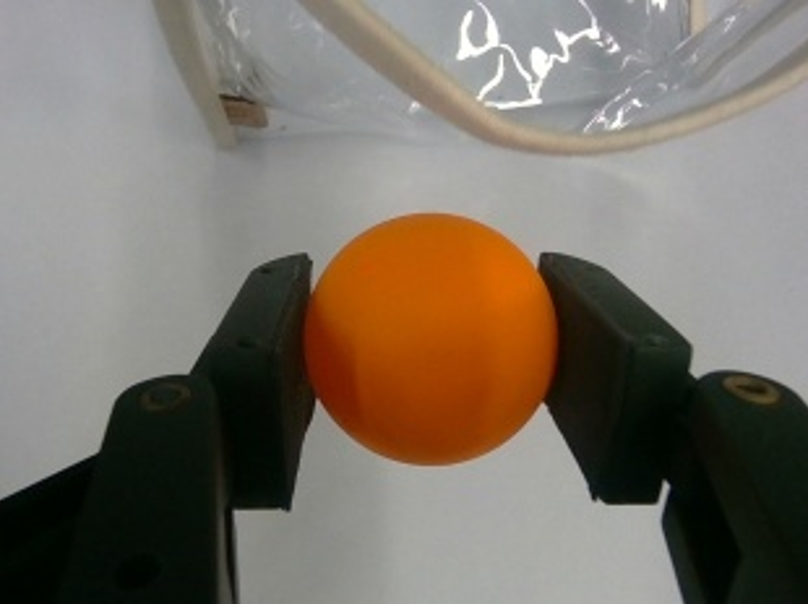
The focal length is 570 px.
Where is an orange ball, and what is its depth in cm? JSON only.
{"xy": [428, 316], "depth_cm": 8.5}
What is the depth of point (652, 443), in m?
0.079
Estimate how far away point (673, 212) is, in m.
0.287
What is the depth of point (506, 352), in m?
0.086
